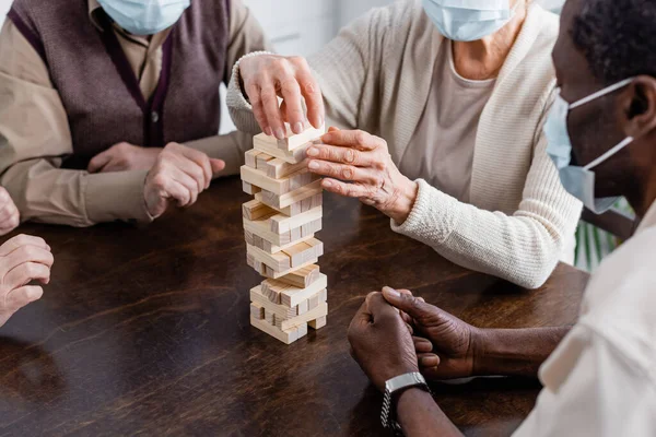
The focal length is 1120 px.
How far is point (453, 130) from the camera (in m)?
1.715
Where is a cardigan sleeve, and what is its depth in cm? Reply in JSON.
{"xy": [499, 231], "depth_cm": 149.6}
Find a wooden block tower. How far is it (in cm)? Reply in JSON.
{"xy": [283, 237], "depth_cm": 133.9}
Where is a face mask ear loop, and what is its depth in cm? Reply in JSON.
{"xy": [601, 93], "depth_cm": 110.7}
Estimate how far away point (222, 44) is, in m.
1.857
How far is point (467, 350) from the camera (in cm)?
131.7
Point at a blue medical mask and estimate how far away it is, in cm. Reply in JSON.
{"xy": [564, 152], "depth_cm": 122.2}
